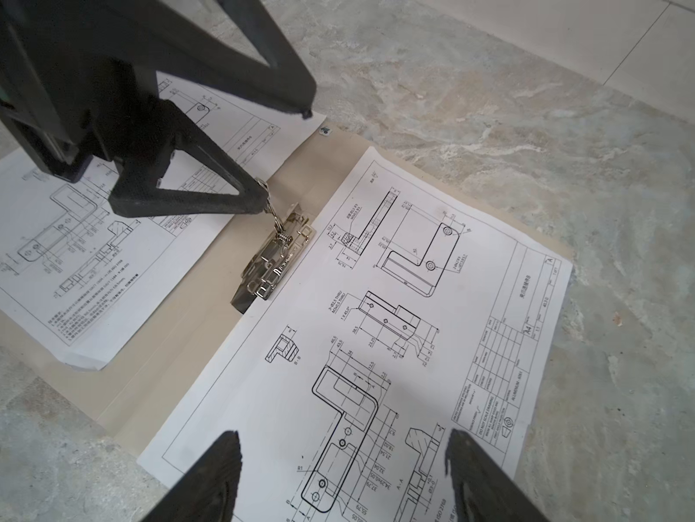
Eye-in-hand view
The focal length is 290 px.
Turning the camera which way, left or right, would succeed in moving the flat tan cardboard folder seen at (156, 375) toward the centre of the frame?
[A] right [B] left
B
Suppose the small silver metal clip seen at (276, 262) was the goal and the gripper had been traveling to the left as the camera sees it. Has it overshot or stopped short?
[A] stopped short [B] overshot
A
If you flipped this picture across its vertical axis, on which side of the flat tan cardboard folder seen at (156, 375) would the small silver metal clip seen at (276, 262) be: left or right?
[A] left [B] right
A
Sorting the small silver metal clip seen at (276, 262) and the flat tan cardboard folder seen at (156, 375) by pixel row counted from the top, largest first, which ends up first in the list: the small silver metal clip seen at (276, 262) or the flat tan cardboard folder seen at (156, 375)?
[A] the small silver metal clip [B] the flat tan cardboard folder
B
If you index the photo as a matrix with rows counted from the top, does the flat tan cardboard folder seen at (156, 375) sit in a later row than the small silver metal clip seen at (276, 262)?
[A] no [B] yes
B
